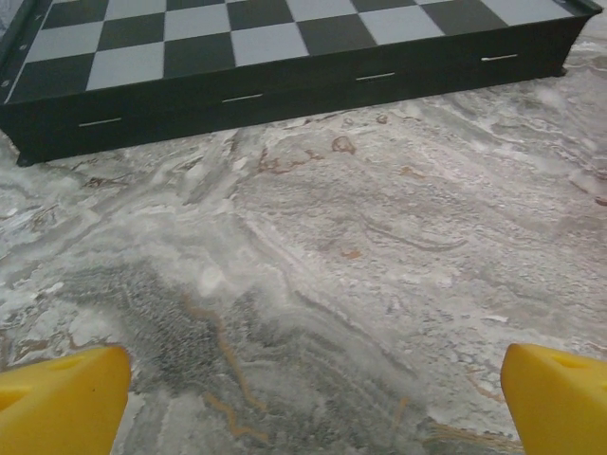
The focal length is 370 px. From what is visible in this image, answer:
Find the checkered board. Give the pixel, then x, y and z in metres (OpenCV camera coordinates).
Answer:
(285, 38), at (-0.013, -0.111, 0.215)

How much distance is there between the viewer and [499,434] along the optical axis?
12.8 cm

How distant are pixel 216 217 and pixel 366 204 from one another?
0.077 metres

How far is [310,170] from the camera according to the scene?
20.8 centimetres

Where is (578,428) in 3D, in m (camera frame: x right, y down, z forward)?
(0.049, 0.037, 0.067)

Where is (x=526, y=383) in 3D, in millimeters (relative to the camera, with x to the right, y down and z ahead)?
(49, 35, 82)

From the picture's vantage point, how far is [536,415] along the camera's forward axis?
0.080 metres

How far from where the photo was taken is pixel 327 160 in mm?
212

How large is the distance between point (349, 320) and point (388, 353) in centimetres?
2.0

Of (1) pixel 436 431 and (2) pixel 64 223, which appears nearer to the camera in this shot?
(1) pixel 436 431

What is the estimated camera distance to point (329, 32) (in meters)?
0.218

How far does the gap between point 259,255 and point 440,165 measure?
11.2 cm

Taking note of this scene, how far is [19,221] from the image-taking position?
196 mm

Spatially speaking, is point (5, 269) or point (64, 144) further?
point (64, 144)

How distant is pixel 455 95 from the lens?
24.3 centimetres

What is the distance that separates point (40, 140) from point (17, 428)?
0.201 meters

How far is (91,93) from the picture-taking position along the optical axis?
195 mm

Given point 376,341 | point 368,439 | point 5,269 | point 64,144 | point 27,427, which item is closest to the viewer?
point 27,427
